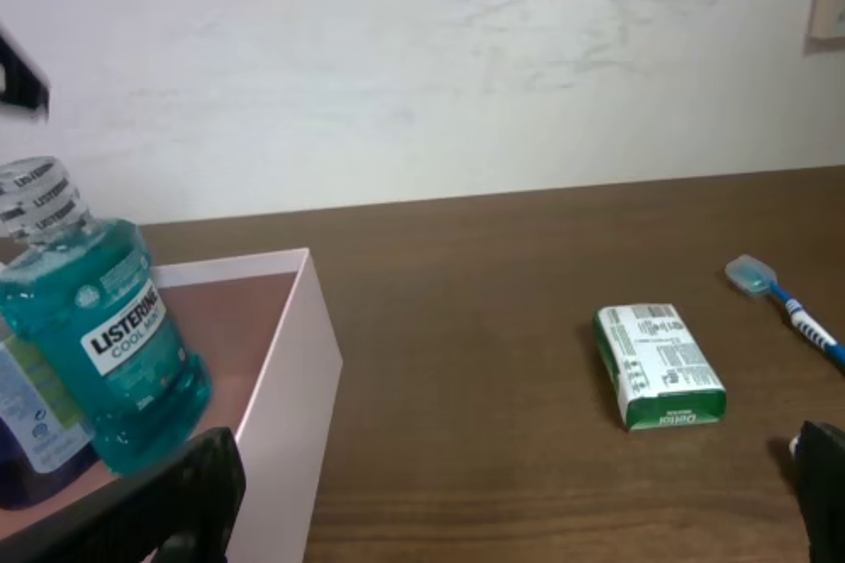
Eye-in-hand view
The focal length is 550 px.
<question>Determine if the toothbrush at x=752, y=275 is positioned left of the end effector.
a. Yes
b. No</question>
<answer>b. No</answer>
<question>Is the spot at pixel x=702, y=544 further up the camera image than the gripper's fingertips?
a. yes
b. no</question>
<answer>b. no</answer>
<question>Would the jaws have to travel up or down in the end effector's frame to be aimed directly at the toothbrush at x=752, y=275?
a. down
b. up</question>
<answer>a. down</answer>
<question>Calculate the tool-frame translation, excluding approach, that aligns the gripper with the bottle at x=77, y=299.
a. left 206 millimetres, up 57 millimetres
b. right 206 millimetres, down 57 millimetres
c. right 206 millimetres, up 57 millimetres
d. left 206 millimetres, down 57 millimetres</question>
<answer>d. left 206 millimetres, down 57 millimetres</answer>
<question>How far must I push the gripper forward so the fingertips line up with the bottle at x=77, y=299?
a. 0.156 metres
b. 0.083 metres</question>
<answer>a. 0.156 metres</answer>
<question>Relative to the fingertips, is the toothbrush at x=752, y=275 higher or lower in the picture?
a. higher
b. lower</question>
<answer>a. higher</answer>
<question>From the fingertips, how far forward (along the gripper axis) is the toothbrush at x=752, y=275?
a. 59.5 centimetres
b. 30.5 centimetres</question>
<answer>b. 30.5 centimetres</answer>
